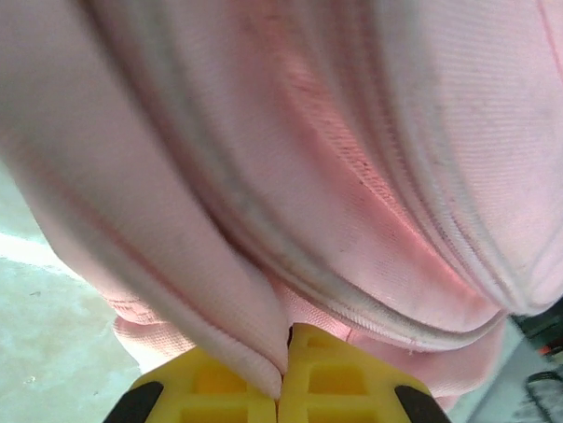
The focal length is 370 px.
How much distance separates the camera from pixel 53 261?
162 mm

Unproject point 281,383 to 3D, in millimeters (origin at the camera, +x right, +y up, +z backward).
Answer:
(0, -30, -65)

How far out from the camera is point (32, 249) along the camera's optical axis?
0.155m

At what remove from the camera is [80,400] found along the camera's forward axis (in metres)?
0.197

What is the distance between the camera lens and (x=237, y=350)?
0.067 m

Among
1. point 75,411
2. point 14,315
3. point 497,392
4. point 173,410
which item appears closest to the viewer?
point 173,410

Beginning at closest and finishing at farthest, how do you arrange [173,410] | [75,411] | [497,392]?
[173,410] → [75,411] → [497,392]

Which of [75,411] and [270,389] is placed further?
[75,411]

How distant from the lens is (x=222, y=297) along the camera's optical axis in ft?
0.217

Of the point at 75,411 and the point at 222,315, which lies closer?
the point at 222,315

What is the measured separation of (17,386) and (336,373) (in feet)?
0.593

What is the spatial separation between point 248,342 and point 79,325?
5.92 inches

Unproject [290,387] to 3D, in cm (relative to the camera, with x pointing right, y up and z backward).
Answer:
(0.2, -3.0, -6.3)

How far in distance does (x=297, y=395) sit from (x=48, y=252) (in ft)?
0.477

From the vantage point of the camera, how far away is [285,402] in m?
0.059

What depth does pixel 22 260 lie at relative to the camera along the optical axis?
155mm

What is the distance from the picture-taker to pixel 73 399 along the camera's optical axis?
195mm

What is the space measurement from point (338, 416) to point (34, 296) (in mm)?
160

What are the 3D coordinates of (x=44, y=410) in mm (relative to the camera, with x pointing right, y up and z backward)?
(-124, -104, -188)

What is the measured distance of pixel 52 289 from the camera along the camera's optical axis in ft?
0.546

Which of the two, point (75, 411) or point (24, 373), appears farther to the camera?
point (75, 411)

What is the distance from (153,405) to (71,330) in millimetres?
151

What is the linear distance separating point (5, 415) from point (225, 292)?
0.188 metres
